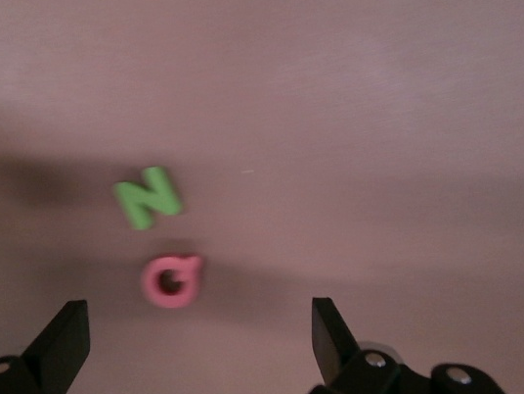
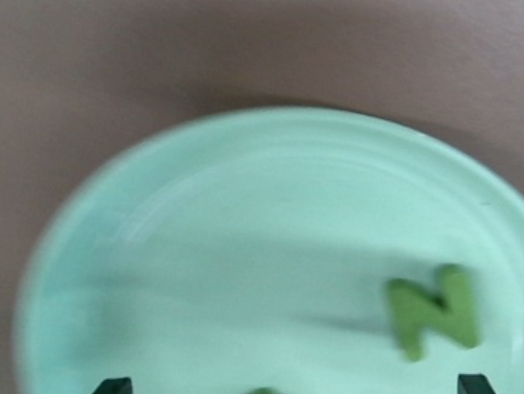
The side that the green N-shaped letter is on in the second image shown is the right.
